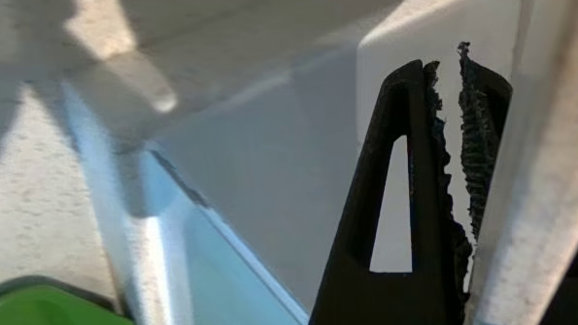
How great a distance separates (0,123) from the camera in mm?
281

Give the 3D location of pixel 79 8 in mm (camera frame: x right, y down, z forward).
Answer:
(-85, -64, 268)

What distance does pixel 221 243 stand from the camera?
0.262 meters

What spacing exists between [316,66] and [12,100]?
5.29 inches

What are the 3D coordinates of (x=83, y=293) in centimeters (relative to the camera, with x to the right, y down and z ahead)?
(-11.7, 7.5, 39.3)

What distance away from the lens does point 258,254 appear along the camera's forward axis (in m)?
0.248

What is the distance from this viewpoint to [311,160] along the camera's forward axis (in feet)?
0.915

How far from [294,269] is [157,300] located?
15.3 cm

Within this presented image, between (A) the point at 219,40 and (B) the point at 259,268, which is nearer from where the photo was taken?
(B) the point at 259,268

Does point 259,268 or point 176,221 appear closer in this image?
point 259,268

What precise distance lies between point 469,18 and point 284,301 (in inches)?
8.01

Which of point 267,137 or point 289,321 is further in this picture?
point 267,137

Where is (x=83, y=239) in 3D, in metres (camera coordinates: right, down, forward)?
(-0.108, 0.040, 0.362)

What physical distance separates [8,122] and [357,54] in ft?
0.533

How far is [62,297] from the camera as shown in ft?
1.201

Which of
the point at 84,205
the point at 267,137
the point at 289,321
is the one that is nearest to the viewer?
the point at 289,321

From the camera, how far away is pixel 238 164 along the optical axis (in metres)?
0.276

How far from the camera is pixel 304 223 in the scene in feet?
0.845

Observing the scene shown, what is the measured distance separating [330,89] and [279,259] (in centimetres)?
9.7

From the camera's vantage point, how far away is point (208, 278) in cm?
30.6

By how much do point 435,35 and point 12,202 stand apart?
0.744 ft

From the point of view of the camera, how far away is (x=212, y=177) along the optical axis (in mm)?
272

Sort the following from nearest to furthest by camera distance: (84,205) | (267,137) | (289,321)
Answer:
1. (289,321)
2. (267,137)
3. (84,205)
